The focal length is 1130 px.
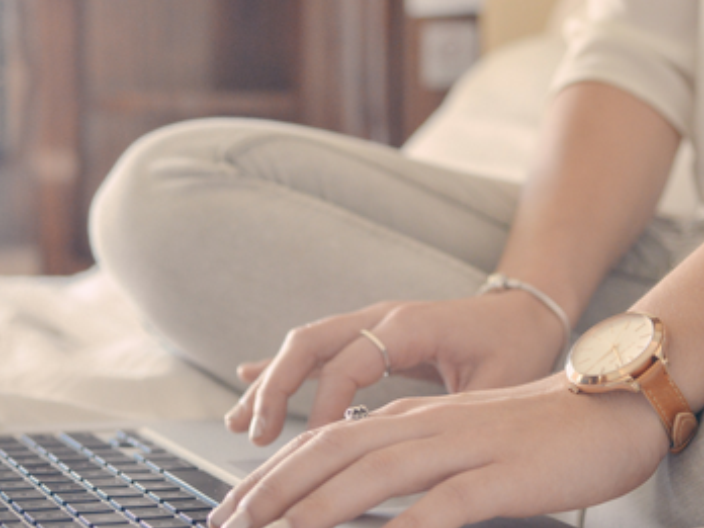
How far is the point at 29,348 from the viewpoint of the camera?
101 centimetres

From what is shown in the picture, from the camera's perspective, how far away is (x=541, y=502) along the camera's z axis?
466mm

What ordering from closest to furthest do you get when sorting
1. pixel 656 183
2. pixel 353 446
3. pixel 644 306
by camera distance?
pixel 353 446
pixel 644 306
pixel 656 183

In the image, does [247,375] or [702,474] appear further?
[247,375]

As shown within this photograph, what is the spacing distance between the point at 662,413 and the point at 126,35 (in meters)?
2.03

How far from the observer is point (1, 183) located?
278 centimetres

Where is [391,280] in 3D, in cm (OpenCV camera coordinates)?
(3, 1, 81)

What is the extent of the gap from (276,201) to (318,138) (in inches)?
3.1

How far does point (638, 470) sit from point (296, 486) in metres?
0.16

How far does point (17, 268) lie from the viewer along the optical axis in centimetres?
265

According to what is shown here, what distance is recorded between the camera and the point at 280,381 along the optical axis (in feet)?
2.00

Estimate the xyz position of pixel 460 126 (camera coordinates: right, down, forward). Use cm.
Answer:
(15, -19, 156)

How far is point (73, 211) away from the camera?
2.31m

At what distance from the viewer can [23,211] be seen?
2512 millimetres

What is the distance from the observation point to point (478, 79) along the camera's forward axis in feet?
5.47

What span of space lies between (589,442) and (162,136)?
498 mm

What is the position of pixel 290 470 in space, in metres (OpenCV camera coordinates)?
(-0.02, 0.08, 0.44)

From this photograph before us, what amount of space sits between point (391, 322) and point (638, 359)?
0.59ft

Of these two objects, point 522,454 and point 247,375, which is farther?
point 247,375

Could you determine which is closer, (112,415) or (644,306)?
(644,306)

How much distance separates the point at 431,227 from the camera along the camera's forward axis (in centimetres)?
87

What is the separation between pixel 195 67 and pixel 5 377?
5.37 ft

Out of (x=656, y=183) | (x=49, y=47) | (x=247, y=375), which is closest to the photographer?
(x=247, y=375)
